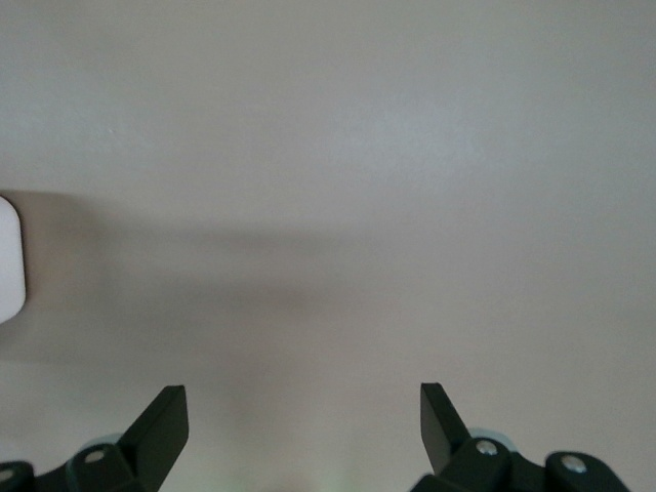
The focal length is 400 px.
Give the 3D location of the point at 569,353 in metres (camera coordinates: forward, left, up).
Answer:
(0.582, -0.354, -0.156)

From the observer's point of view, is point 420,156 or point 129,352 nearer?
point 420,156

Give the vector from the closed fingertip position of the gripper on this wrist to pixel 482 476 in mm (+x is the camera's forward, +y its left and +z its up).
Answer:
(-70, -47, 5)

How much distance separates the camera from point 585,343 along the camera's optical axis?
57.8 centimetres

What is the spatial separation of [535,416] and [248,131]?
60.3 centimetres

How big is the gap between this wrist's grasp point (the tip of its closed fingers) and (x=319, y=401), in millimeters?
487

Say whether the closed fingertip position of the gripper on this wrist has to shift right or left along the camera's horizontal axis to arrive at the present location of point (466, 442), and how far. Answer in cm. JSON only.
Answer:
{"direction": "right", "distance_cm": 5.0}

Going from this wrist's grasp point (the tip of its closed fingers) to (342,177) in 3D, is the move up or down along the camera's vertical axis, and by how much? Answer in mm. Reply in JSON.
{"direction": "up", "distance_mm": 157}

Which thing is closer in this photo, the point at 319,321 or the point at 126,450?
the point at 126,450

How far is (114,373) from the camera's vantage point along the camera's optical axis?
626 millimetres

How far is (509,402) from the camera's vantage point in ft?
1.97

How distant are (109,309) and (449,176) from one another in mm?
545

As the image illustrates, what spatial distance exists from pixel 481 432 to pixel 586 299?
0.26 m

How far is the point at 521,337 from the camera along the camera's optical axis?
582mm

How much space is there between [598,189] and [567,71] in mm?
164

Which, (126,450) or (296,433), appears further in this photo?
(296,433)

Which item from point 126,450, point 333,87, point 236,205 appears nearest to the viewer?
point 126,450

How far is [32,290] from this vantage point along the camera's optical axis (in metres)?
0.61

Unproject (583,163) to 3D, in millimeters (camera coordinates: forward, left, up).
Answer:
(536, -345, 115)

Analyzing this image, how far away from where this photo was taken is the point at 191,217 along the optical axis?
0.58m

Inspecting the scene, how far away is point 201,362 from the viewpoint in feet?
2.02

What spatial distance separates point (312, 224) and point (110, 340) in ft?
1.21

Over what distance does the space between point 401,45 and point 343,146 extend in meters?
0.15

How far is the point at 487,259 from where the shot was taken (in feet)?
1.85

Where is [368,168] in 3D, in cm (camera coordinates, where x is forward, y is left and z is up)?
(55.2, -5.3, 11.0)

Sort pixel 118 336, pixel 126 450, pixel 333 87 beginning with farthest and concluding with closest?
pixel 118 336 → pixel 333 87 → pixel 126 450

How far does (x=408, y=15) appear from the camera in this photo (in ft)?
1.69
